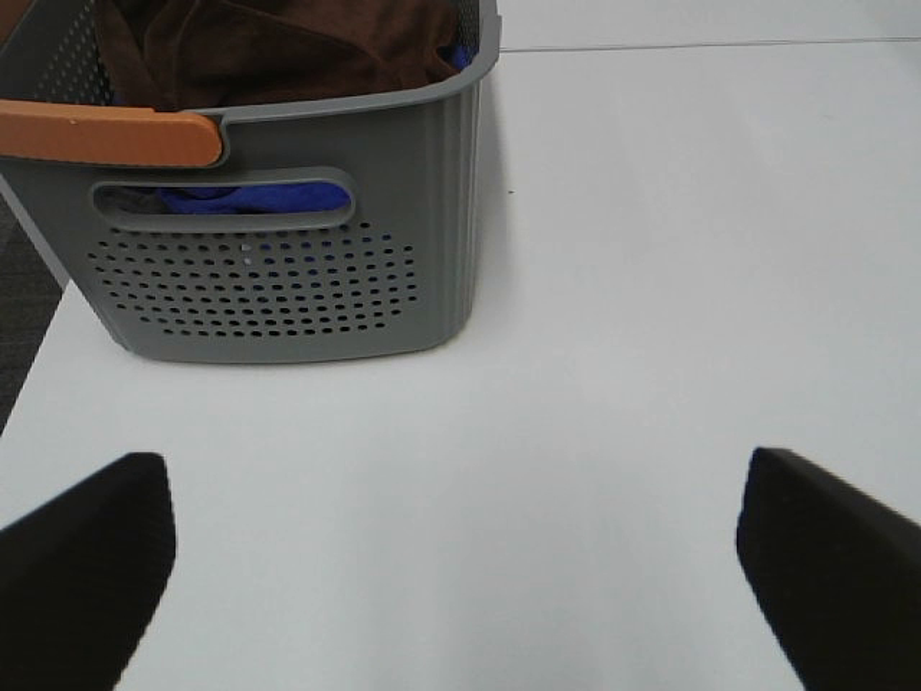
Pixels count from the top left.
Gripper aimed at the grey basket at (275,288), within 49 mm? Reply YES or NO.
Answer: NO
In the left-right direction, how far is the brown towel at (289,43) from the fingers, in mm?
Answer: left: 102 mm
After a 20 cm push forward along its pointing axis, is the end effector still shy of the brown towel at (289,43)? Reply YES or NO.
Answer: YES
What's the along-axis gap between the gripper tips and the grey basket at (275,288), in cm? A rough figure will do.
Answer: 27 cm
